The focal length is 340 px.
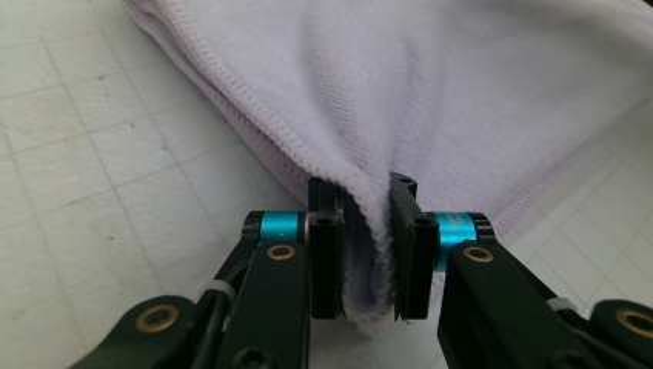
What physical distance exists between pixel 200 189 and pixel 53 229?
4.0cm

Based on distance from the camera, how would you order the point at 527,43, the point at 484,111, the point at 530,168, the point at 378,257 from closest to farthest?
the point at 378,257
the point at 530,168
the point at 484,111
the point at 527,43

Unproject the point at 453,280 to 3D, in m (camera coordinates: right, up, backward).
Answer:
(0.026, -0.020, -0.069)

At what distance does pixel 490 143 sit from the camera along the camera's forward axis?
5.89 inches

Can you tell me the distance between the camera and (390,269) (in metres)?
0.085

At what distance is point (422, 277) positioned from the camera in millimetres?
78

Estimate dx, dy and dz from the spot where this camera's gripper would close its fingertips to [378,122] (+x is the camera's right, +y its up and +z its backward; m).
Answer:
(0.010, 0.031, -0.011)

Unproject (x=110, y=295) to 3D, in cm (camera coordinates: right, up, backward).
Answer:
(-5.7, -2.9, -8.7)

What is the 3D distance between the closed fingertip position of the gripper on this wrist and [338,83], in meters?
0.049

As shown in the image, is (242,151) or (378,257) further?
(242,151)

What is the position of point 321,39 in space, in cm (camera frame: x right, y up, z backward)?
(-0.3, 6.5, -15.0)

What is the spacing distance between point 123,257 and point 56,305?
0.059 ft

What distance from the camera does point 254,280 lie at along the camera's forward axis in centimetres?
6.0

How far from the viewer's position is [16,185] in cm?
9.6

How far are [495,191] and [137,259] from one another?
12.4 centimetres

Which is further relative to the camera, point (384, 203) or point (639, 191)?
point (639, 191)

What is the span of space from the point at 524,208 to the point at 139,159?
0.144 metres

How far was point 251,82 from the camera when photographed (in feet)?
0.366

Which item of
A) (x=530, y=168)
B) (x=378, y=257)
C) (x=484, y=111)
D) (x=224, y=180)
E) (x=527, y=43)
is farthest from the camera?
(x=527, y=43)

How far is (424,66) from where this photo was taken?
17.1 centimetres

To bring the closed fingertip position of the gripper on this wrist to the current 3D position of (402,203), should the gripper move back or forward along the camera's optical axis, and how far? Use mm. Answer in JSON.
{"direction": "back", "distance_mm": 28}

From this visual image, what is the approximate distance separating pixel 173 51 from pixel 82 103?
3.6 cm

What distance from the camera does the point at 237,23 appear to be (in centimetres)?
14.0

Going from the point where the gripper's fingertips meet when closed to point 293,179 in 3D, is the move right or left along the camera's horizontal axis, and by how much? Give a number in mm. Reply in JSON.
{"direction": "left", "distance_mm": 19}

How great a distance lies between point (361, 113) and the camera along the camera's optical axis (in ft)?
0.396

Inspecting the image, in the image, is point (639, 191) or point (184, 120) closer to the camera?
point (184, 120)

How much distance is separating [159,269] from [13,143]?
0.062m
